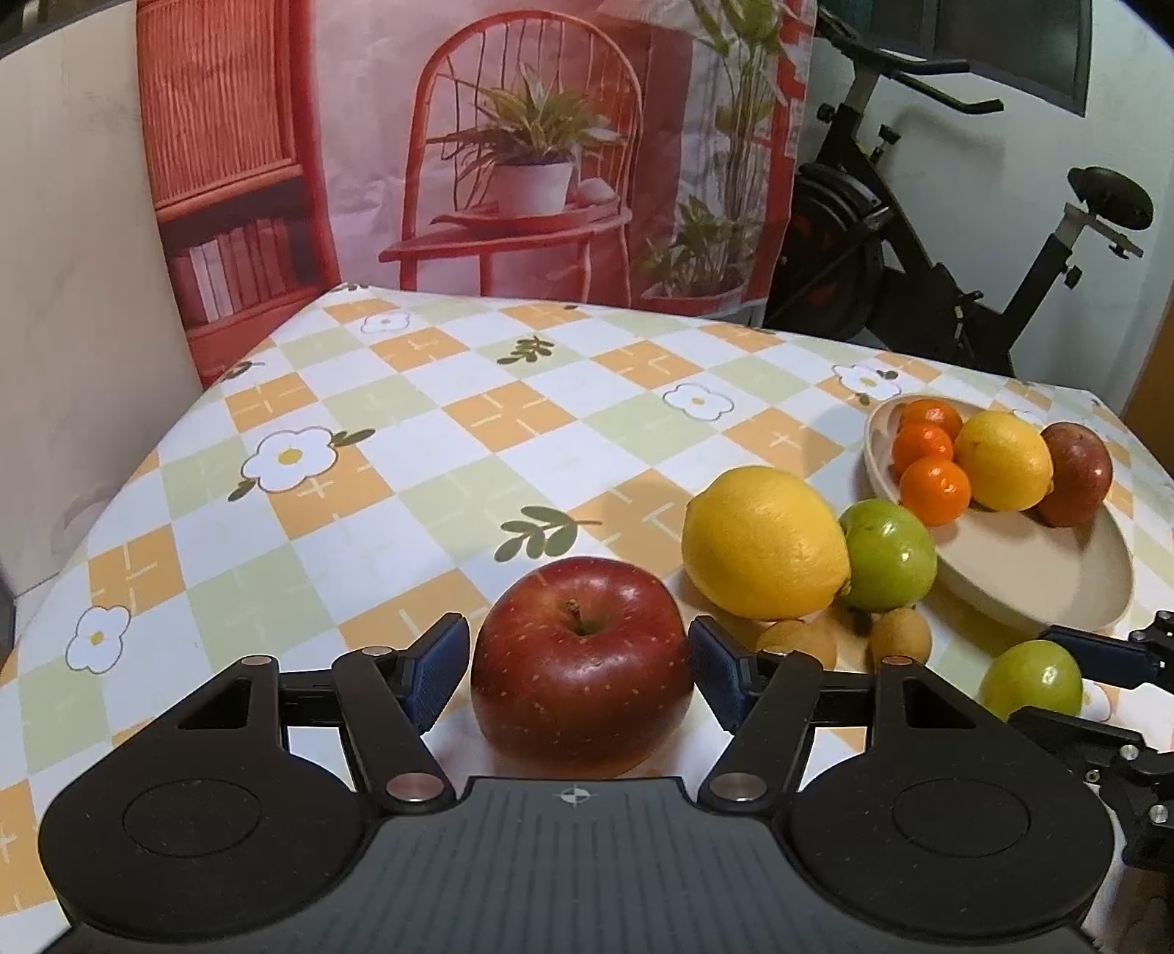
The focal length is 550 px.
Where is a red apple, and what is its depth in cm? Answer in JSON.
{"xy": [582, 665], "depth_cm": 11.7}
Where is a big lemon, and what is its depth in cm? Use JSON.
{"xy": [764, 544], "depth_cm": 17.5}
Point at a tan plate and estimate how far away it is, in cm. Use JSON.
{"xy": [1028, 566], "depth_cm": 22.2}
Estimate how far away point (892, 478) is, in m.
0.261
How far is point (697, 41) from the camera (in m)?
0.707
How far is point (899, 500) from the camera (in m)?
0.246
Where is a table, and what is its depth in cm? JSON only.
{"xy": [412, 412], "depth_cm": 30.3}
